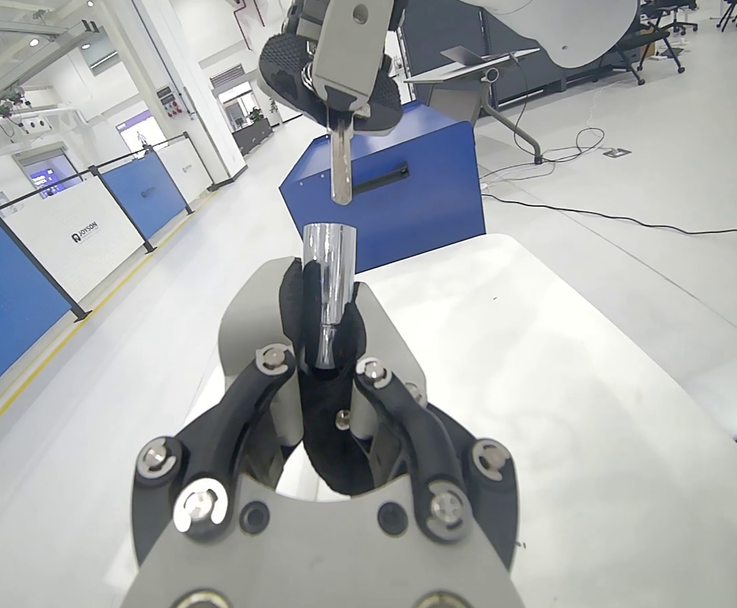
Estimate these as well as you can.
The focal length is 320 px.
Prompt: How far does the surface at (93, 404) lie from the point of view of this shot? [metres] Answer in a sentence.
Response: It's 1.61 m away.

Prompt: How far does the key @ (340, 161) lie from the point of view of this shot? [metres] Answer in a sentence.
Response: It's 0.12 m away.

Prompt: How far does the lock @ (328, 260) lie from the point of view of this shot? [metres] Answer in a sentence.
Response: It's 0.11 m away.

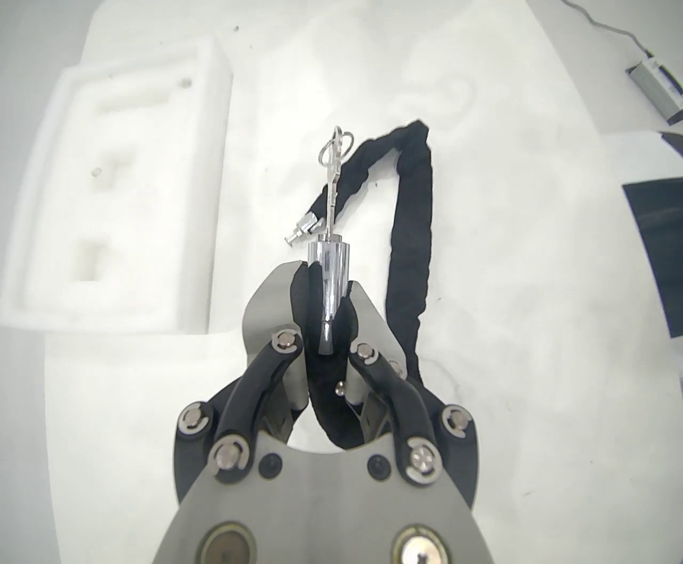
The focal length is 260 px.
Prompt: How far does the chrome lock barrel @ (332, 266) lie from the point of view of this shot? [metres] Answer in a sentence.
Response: It's 0.11 m away.

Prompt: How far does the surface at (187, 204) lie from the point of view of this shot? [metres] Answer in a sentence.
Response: It's 0.22 m away.

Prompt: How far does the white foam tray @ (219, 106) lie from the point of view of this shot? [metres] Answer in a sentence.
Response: It's 0.26 m away.

